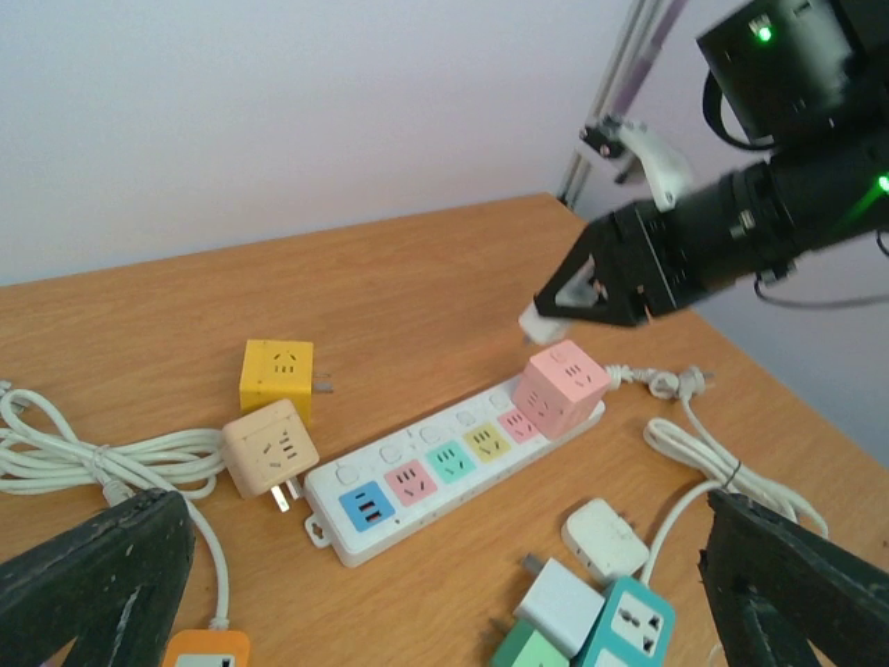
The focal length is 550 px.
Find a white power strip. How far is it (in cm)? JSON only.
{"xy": [386, 489], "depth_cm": 43.7}
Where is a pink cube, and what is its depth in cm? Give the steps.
Pixel: (560, 389)
Edge pixels: (528, 418), (589, 357)
Size in pixels = sqrt((589 - 528)**2 + (418 - 357)**2) = 86 px
True size ~ 8.0 cm
Depth = focal length * true size / size in pixels = 550 * 8.0 / 86 = 51.2 cm
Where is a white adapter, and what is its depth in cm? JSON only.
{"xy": [597, 535], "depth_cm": 46.0}
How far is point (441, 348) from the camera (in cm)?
60.8
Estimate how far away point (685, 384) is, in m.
0.610
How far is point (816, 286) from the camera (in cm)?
67.4
